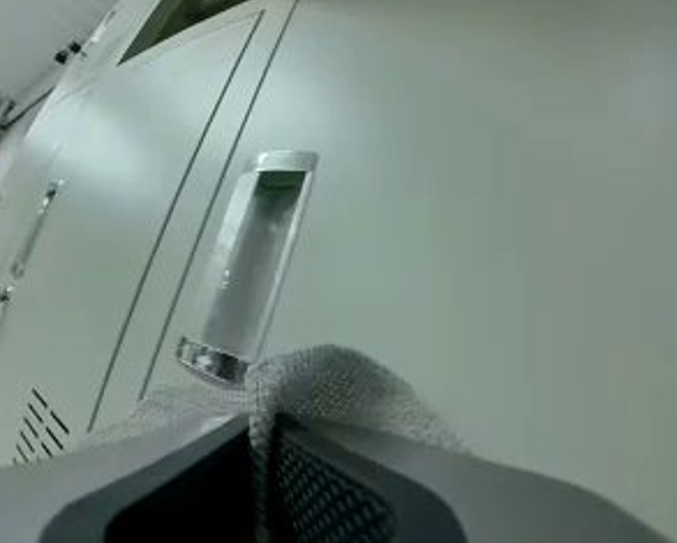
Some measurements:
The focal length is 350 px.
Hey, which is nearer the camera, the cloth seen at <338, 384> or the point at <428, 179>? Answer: cloth seen at <338, 384>
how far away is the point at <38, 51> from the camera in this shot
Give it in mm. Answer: 2043
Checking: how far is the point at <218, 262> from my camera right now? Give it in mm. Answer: 151
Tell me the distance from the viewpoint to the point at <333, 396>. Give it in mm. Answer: 102
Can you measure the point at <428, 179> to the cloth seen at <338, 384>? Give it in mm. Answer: 78
